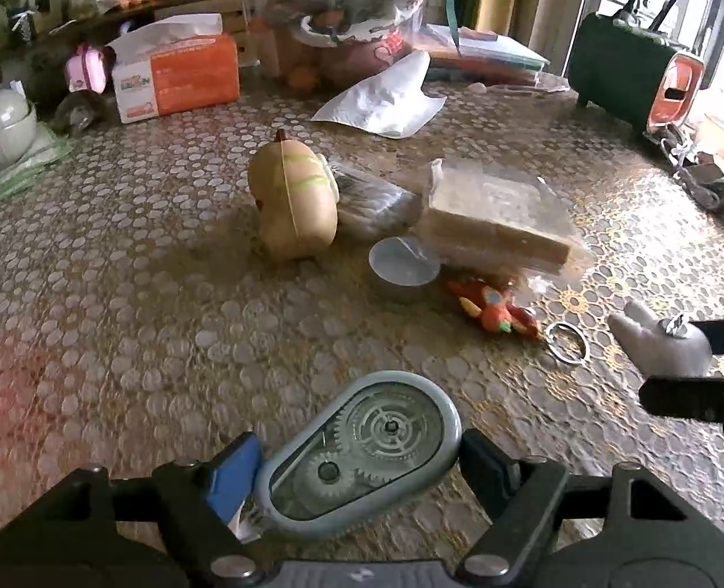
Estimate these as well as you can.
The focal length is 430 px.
Point (448, 204) lies at a distance from the orange tissue box @ (173, 75) of about 324 mm.
The scene depth at the white paper bag @ (381, 101) is 386 mm.
The orange tissue box @ (173, 75) sits 367 mm from the camera.
The small grey cup @ (401, 259) appears at a camera distance of 239 mm.
Measured from the camera, the red-orange toy @ (497, 306) sits behind point (203, 443) by 44 mm.
Of the grey-blue correction tape dispenser @ (358, 461) and point (448, 204), the lower depth value goes to the grey-blue correction tape dispenser @ (358, 461).
In camera coordinates, the tan plush toy @ (292, 205) has a depth of 222 mm.
Comparing point (278, 101) with point (563, 407), the nearer to the camera is point (563, 407).
